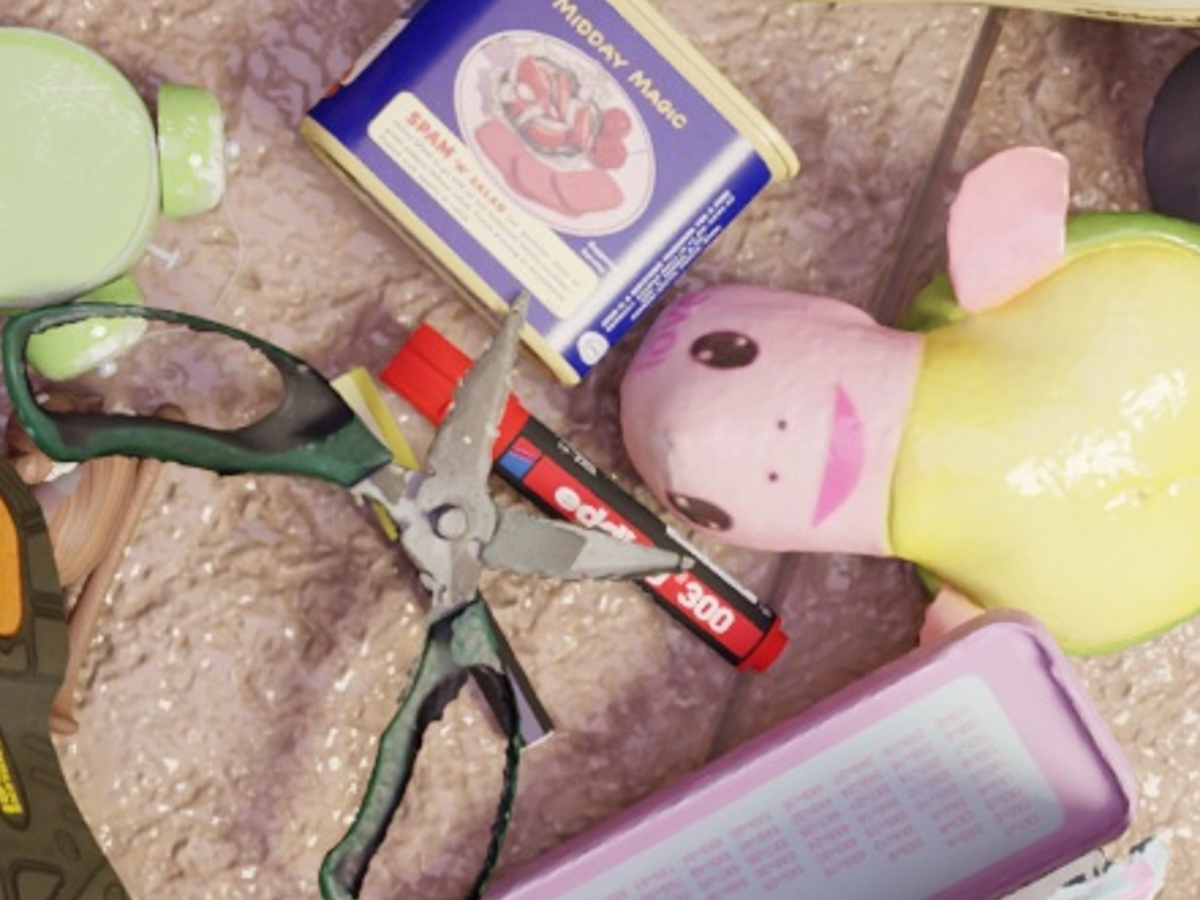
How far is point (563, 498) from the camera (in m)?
0.734
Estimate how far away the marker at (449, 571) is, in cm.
74.2
